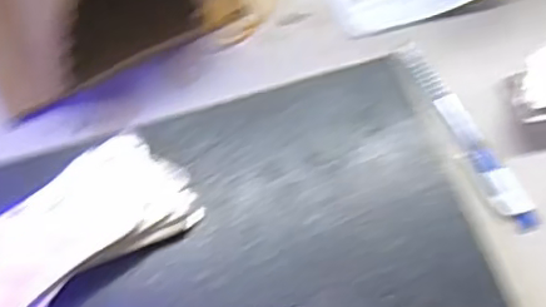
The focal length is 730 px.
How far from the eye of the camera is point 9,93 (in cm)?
44.0

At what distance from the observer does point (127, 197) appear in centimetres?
38.1

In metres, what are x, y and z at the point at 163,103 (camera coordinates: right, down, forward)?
(-0.069, -0.031, 0.457)

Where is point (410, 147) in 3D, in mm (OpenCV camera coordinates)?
(78, -3, 422)

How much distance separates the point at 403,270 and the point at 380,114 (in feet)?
0.295

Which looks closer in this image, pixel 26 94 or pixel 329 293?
pixel 329 293

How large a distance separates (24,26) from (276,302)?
0.219 m

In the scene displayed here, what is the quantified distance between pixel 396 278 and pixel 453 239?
0.040 meters

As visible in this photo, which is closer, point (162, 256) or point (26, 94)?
point (162, 256)

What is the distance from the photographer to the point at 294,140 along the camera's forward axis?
421 millimetres

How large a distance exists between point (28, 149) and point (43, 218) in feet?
0.274

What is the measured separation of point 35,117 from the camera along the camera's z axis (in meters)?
0.446

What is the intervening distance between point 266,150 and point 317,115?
0.119 ft

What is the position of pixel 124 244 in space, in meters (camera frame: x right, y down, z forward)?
(-0.078, 0.048, 0.379)

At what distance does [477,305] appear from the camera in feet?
1.293

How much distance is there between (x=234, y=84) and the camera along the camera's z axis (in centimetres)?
47.1

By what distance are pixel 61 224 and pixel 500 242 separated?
245mm

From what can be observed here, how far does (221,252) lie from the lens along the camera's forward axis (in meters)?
0.400

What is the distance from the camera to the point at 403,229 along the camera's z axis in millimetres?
407

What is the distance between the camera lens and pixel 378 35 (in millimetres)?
481
